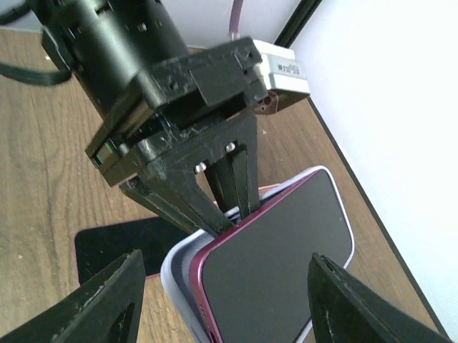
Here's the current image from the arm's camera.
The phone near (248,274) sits 38 millimeters from the gripper's fingertips.
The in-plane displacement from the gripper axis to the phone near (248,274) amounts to 8 millimeters to the right and 27 millimeters down.
